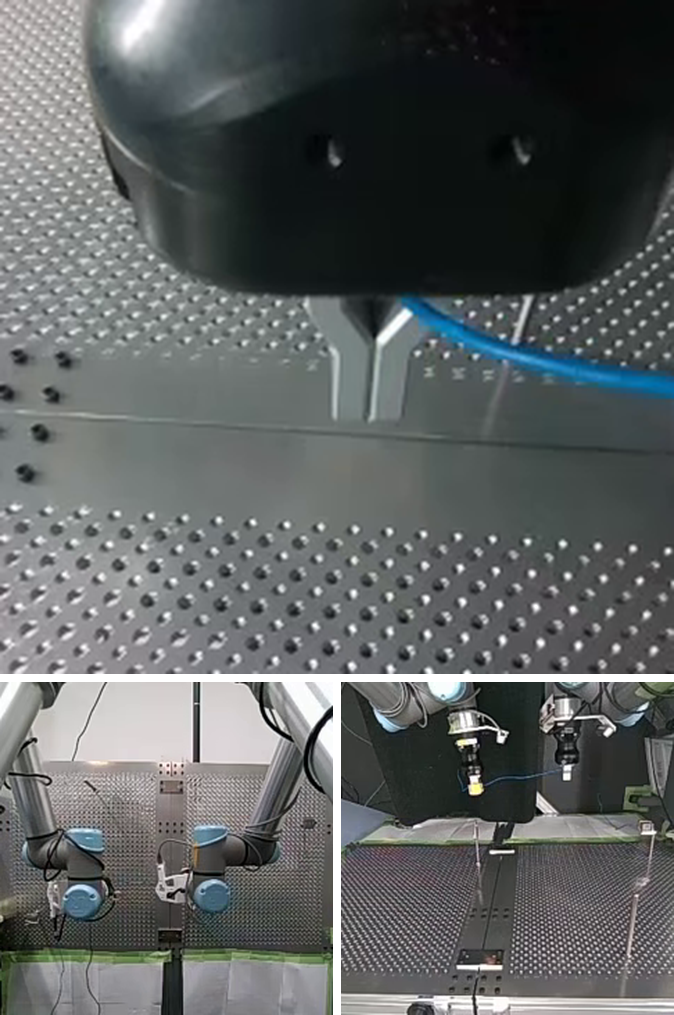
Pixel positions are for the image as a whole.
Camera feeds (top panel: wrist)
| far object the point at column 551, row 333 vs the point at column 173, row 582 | The point at column 551, row 333. |
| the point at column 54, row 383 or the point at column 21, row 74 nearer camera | The point at column 54, row 383. |
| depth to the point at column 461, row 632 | 0.457 m. |
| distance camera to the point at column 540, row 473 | 0.529 m. |
